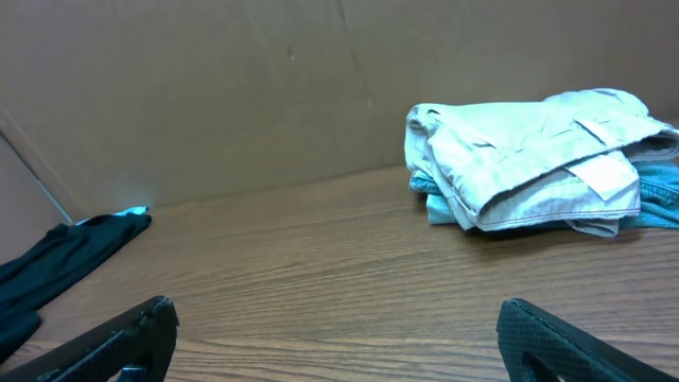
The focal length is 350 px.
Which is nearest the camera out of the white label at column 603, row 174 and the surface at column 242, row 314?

the white label at column 603, row 174

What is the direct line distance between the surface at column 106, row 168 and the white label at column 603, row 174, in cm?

90.5 cm

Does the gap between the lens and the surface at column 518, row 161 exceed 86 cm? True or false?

false

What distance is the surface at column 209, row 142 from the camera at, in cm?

68.7 cm

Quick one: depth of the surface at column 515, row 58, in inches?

20.0 in

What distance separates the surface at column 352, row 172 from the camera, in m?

0.662 m

